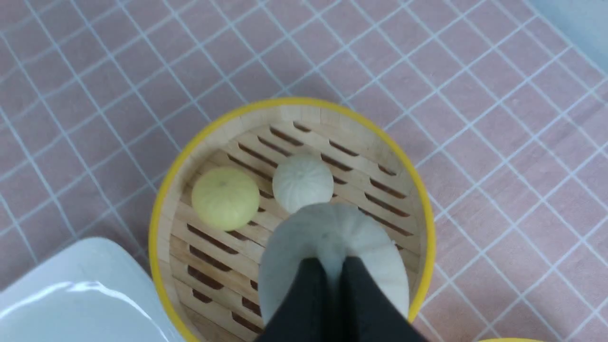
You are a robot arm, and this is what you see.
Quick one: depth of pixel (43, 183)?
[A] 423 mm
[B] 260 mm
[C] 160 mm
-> [A] 423 mm
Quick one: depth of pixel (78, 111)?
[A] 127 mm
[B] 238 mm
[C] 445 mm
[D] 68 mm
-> [C] 445 mm
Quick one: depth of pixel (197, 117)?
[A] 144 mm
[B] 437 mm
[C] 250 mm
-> [B] 437 mm
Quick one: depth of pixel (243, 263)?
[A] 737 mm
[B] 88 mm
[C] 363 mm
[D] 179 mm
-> [C] 363 mm
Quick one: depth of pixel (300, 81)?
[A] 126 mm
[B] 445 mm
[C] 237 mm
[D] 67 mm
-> [B] 445 mm
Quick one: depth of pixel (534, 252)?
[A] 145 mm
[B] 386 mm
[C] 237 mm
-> [B] 386 mm
